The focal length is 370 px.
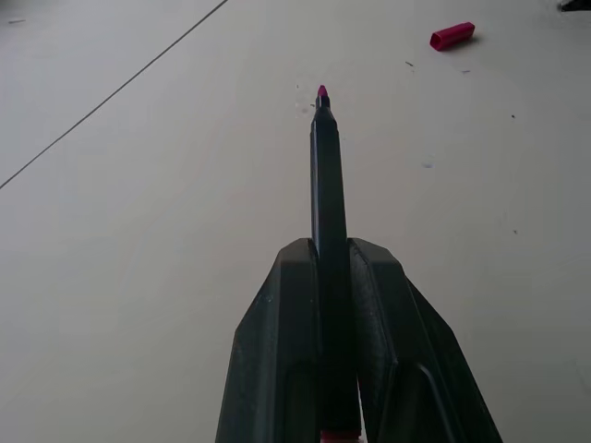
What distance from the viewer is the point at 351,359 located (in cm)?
7.4

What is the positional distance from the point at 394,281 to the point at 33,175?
0.202 metres

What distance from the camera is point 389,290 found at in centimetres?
6.9

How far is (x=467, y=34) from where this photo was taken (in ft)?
0.792

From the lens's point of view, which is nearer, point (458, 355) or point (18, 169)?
point (458, 355)

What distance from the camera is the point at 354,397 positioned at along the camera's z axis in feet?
0.238

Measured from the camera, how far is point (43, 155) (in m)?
0.199

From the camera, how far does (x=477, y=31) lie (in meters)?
0.245

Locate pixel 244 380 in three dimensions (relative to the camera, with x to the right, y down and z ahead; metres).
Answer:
(-0.008, 0.026, 0.058)

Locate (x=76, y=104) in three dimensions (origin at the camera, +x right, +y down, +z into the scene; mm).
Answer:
(-133, -72, 219)

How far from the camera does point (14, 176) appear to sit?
0.627 ft

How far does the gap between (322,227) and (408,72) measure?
0.177 metres

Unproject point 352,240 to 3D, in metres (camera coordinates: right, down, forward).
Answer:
(0.014, 0.004, 0.090)

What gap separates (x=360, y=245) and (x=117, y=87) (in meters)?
0.210

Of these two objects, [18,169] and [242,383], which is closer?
[242,383]

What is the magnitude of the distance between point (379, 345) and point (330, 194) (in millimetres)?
45

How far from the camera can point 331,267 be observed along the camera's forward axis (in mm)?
84

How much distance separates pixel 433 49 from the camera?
0.777 ft

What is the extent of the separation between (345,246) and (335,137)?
0.036 m
